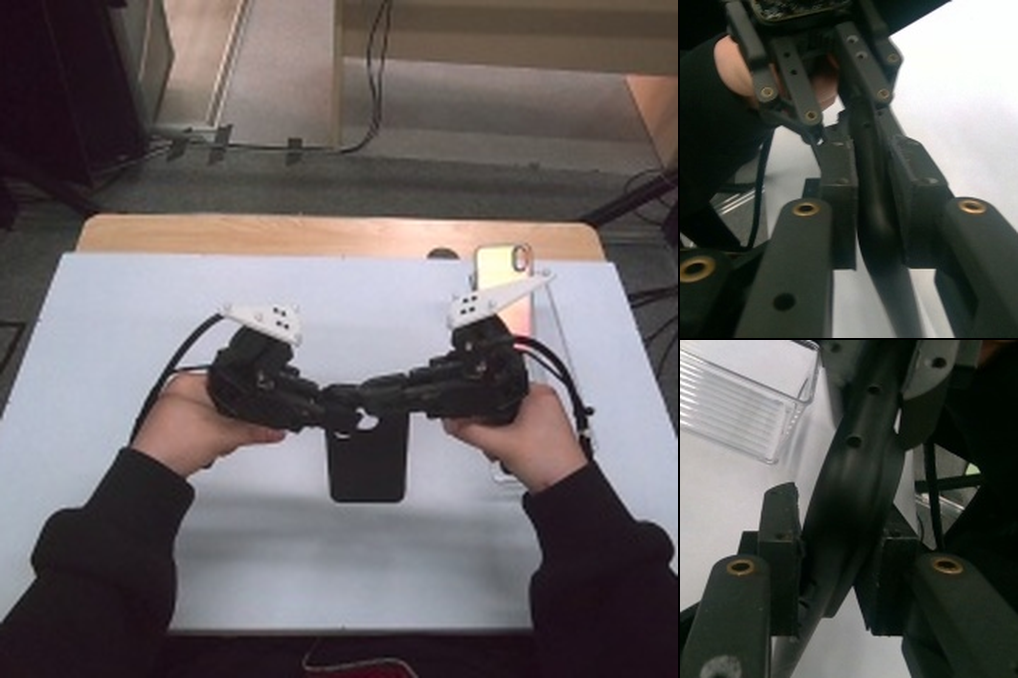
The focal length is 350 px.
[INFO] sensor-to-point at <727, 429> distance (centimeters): 30.7
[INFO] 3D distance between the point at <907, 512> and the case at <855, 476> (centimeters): 29.3
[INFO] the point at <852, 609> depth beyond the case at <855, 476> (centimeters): 18.9
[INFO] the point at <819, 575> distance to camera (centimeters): 9.2
